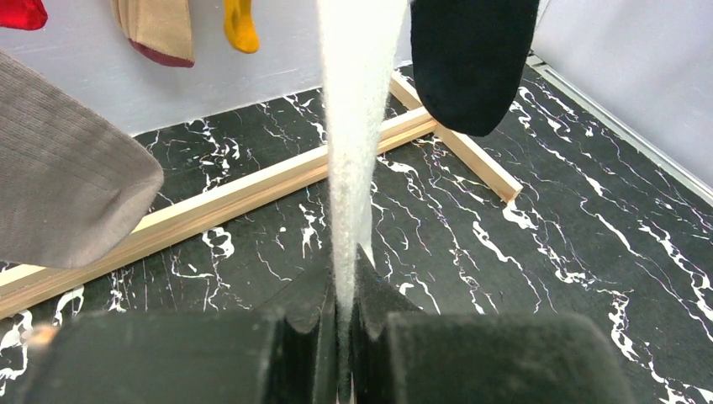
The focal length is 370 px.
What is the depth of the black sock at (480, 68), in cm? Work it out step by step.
True span ≈ 6.0 cm
Edge pixels: (414, 68), (523, 68)
Span in the image = 523 - 414 = 109 px
Depth = focal length * true span / span in the image = 370 * 6.0 / 109 = 20.4 cm
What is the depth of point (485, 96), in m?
0.205
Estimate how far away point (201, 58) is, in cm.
40.7
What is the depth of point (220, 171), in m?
0.407
